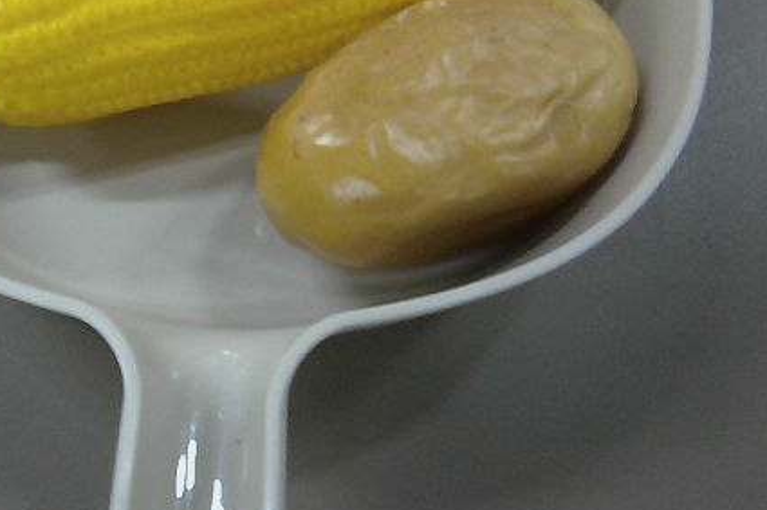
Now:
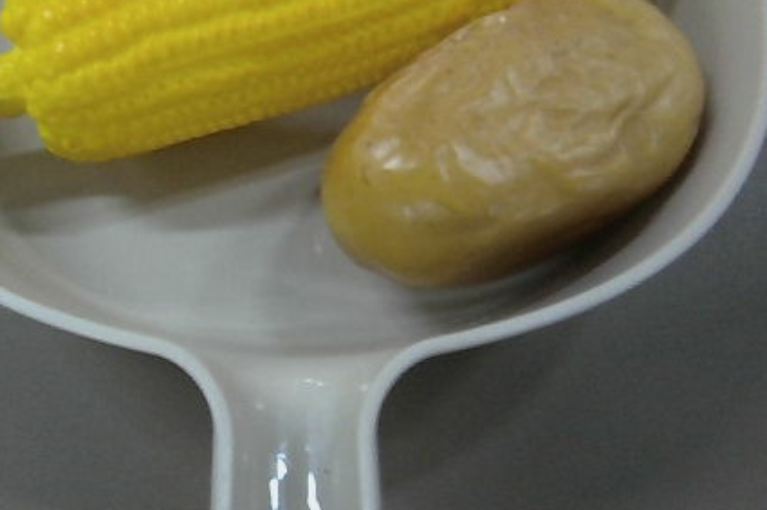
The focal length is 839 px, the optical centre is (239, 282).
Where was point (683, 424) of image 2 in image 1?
[613, 410]
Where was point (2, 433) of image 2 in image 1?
out of view
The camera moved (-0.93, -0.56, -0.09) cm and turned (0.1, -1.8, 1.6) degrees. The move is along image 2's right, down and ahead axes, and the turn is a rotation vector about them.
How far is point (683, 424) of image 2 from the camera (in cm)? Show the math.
In image 1: (613, 410)
Lens distortion: small
Corrected for the turn = (613, 410) rotated by (-0.1, 1.8, -1.6) degrees = (649, 402)
Shift in x = 649 - 683 = -34 px
Pixels from centre = 649 - 239 = 410 px
Depth = (focal length · move right - pixels from centre · move ahead) / shift = (839 · (-0.93) - 410 · (-0.09)) / (-34) = (-780.27 - (-36.9)) / (-34) = -743.37 / (-34) = 21.9 cm
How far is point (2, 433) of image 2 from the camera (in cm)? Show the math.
In image 1: out of view, so can't triangulate
Depth ≈ 22.1 cm
